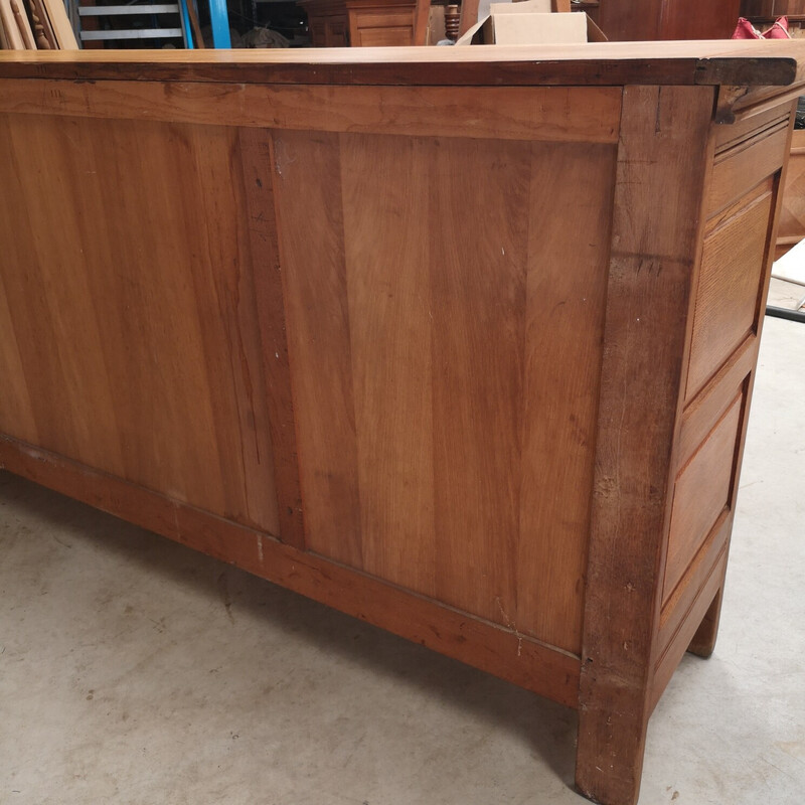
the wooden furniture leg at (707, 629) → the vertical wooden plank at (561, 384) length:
72 centimetres
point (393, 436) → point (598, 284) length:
44 centimetres
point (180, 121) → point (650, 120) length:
75 centimetres
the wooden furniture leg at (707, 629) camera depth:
231 centimetres
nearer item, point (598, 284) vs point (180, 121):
point (598, 284)
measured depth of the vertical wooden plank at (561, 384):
181 centimetres
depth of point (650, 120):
161 centimetres
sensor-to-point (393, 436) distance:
201 centimetres
